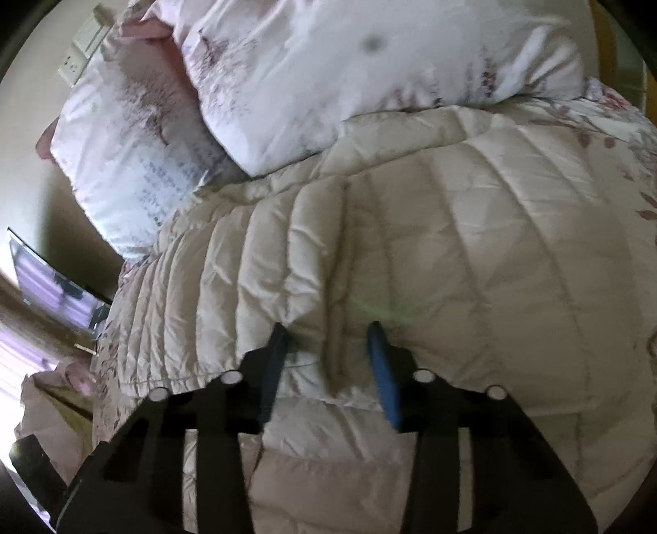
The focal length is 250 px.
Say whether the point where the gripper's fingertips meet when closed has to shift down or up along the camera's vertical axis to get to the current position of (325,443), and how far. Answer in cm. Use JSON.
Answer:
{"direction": "down", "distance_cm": 5.4}

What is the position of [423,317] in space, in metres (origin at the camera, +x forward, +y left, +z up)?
(0.111, -0.045, -0.023)

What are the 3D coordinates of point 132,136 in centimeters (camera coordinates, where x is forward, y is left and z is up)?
(24.7, 28.3, 19.2)

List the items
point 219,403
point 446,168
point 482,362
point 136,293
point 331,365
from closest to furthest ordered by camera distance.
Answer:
point 219,403 → point 482,362 → point 331,365 → point 446,168 → point 136,293

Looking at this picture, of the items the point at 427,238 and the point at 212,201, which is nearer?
the point at 427,238

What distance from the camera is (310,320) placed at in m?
0.129

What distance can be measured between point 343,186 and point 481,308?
131 millimetres

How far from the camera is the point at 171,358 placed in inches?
6.72

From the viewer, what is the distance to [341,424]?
112 millimetres

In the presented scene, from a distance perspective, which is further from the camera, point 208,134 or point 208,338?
point 208,134

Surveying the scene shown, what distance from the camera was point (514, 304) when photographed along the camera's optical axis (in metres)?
0.087

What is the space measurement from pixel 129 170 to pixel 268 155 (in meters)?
0.244

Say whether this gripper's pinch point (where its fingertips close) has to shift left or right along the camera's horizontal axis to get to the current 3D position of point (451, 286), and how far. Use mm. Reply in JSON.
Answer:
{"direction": "right", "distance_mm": 58}

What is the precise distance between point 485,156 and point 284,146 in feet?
0.681

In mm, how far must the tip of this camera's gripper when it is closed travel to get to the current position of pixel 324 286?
28

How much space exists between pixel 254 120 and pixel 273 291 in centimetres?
20.7

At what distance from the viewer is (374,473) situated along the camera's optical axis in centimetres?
8.9

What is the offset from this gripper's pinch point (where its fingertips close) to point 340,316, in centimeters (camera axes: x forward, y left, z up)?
(0.2, -0.6, 1.2)

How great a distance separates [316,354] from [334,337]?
0.012m

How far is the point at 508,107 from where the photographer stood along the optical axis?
197 mm

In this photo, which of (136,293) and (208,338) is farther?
(136,293)

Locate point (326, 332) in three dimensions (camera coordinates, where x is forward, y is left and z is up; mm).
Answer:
(126, 0, -33)

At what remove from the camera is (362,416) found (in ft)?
0.360

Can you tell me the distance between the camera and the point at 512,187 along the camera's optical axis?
11.2 centimetres

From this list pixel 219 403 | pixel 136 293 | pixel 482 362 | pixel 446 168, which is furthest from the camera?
pixel 136 293

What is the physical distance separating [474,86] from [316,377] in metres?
0.294

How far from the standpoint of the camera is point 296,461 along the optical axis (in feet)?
0.353
